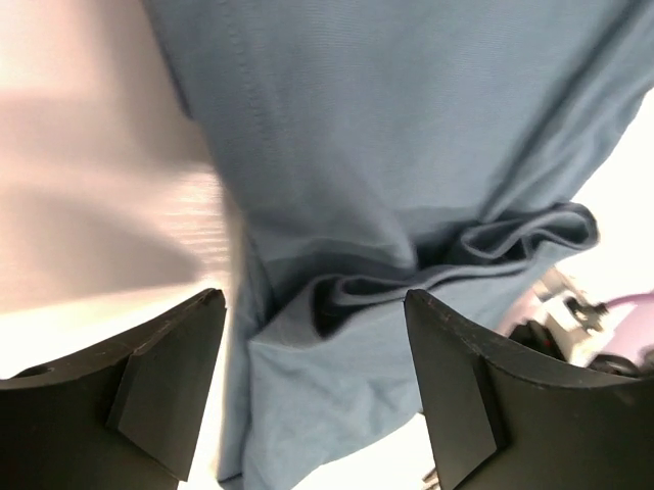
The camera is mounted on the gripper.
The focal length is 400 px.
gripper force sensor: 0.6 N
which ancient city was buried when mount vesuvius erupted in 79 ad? pompeii (herculaneum was buried too)
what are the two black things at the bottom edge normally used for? grabbing and holding things
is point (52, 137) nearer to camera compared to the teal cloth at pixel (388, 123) Yep
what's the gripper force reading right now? the gripper force sensor reads 0.6 N.
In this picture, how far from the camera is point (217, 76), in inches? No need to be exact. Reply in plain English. Maybe 4 inches.
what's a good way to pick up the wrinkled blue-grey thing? pinch a raised fold and lift gently
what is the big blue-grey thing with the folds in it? it's a piece of soft fabric, maybe a garment.
